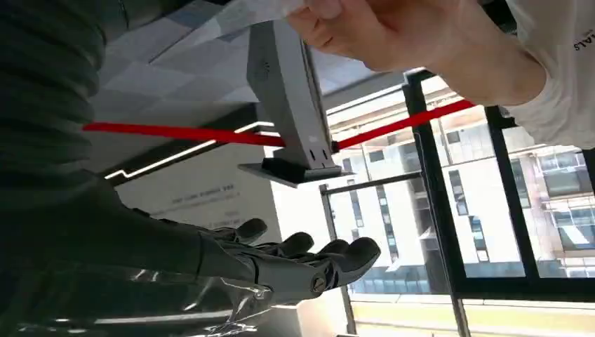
camera-to-surface at 173,114 distance	3.04 meters
the surface at 498,230 → the surface at 353,76 length	2.11 meters
range to the surface at 543,300	2.65 meters
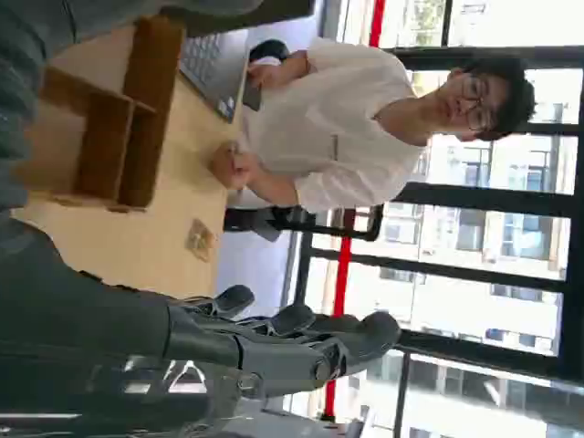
camera-to-surface at 557,369 distance	2.97 meters
the surface at 452,237 → the surface at 529,214 length	0.63 meters
range to the surface at 203,87	0.68 meters
